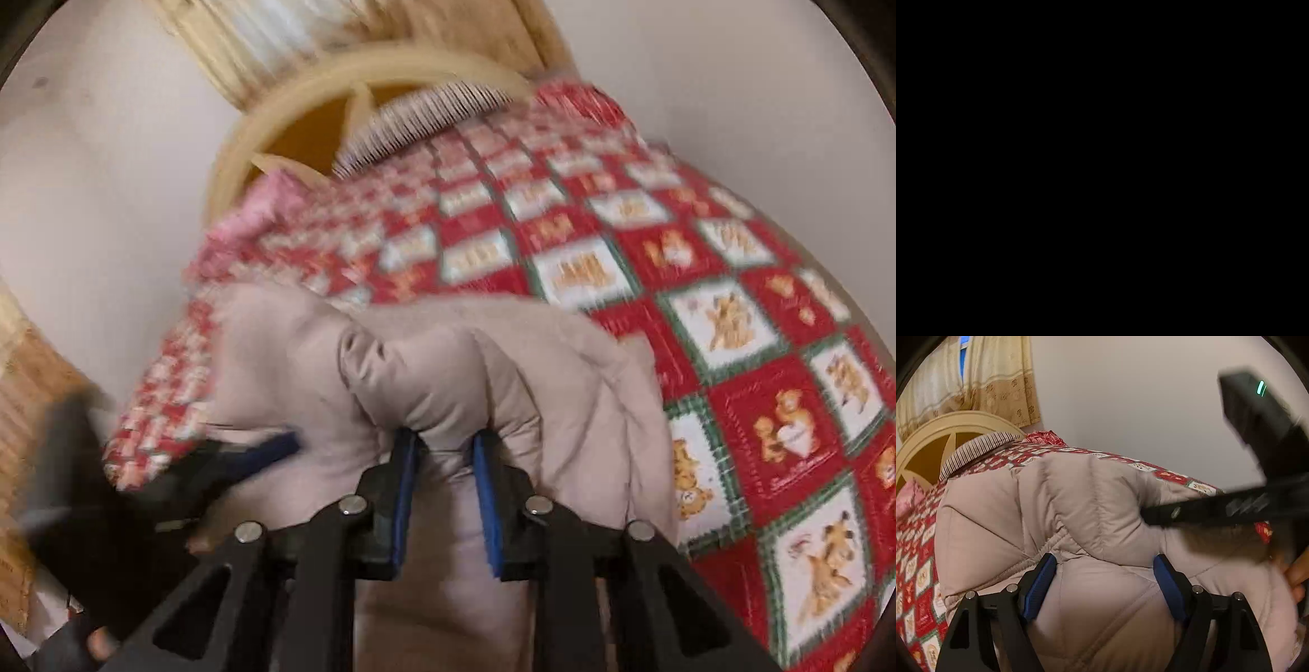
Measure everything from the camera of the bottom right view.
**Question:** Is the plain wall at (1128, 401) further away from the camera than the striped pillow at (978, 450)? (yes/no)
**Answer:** yes

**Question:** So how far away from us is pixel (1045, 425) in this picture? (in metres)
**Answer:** It's 1.439 metres away.

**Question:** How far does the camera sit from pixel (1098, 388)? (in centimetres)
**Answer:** It's about 116.7 centimetres away.

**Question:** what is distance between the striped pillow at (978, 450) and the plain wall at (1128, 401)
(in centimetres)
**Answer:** About 118.1 centimetres, straight-line.

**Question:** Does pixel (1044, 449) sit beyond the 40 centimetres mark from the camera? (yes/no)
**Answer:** yes

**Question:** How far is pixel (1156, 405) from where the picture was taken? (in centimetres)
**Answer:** Around 95.9 centimetres.

